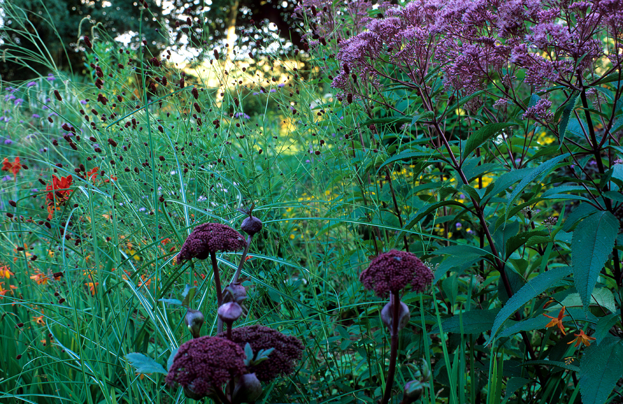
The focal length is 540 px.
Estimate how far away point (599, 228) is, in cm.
92.5
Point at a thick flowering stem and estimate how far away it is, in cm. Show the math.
Position in the image: (217, 279)
Endpoints: (212, 251), (220, 306)
Span in the image = sqrt((220 - 212)^2 + (306 - 251)^2) = 56 px
Actual span ≈ 7.7 cm
Distance from the camera = focal length * actual span / span in the image = 540 * 7.7 / 56 = 74.2 cm
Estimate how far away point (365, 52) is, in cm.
126.7
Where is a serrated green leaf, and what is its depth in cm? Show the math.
Position in the image: (591, 251)
Endpoints: (585, 308), (602, 211)
Span in the image = sqrt((602 - 585)^2 + (308 - 211)^2) = 98 px
Actual span ≈ 16.6 cm
Distance from the camera = focal length * actual span / span in the image = 540 * 16.6 / 98 = 91.5 cm
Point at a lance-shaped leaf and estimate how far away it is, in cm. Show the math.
Position in the image: (528, 294)
Endpoints: (489, 339), (569, 266)
Span in the image = sqrt((569 - 489)^2 + (339 - 266)^2) = 108 px
Actual span ≈ 19.3 cm
Distance from the camera = focal length * actual span / span in the image = 540 * 19.3 / 108 = 96.5 cm
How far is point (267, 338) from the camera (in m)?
0.704
